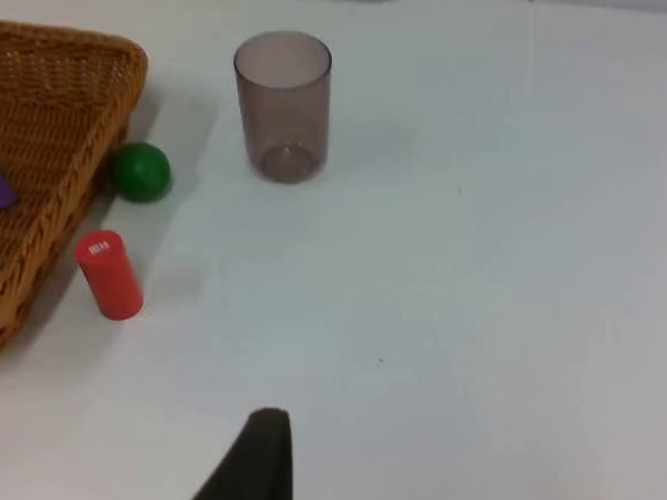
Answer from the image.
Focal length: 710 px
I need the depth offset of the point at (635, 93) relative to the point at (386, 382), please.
~20.5 cm
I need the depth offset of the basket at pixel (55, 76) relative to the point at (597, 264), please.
~7.9 cm
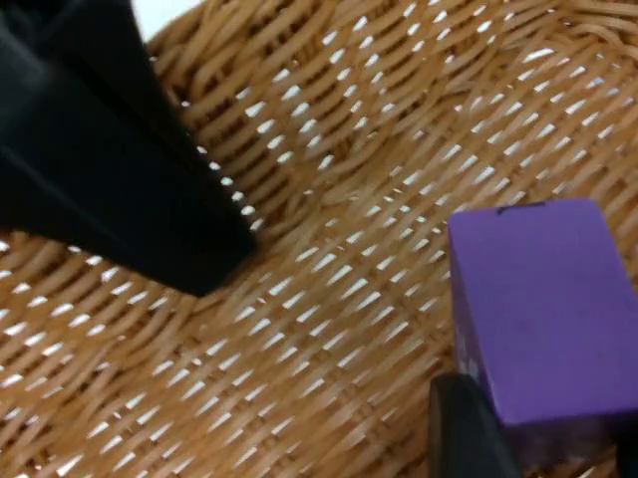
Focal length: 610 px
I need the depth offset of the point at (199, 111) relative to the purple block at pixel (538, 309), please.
~4.7 cm
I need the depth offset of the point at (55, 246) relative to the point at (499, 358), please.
~4.2 cm
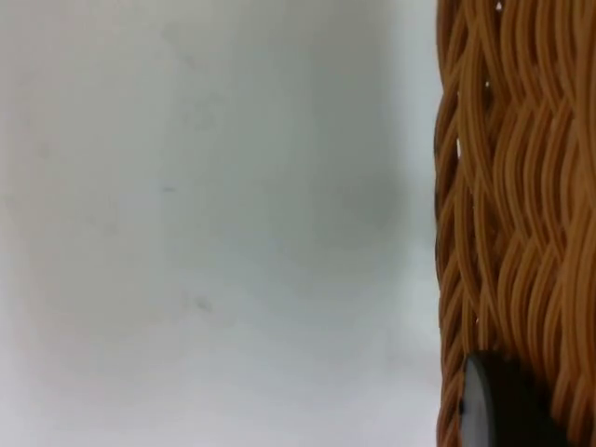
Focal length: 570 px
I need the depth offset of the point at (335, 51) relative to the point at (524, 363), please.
~20.1 cm
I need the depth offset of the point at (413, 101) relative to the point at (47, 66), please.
~11.5 cm
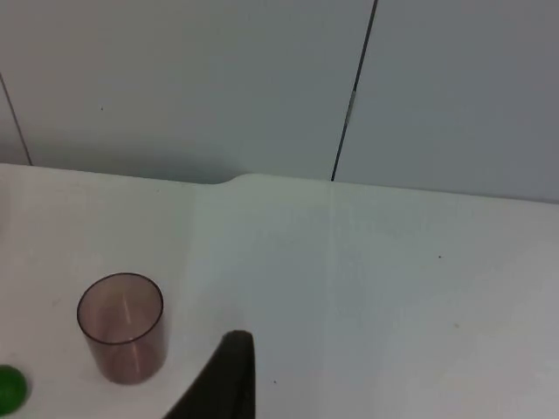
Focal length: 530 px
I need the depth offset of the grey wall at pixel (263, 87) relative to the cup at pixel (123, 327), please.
~9.9 cm
